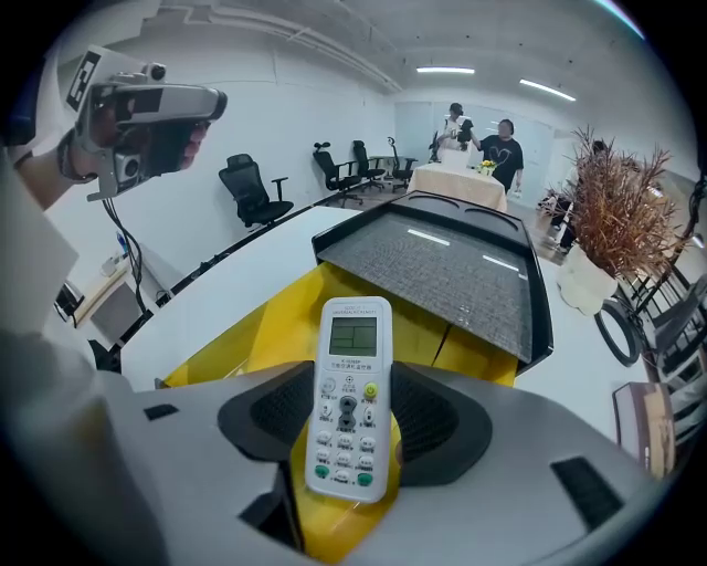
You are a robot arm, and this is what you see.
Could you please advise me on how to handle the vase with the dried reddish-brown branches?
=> Hold the vase steady by its body and avoid brushing against the dry branches, as they may snap.
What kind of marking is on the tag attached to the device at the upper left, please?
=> A black-and-white blocky pattern
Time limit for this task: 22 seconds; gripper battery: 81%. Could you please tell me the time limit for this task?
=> The time limit for this task is 22 seconds.
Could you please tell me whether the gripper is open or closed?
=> Closed around an object
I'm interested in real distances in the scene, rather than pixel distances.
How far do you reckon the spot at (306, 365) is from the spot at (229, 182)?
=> 2.31 metres.
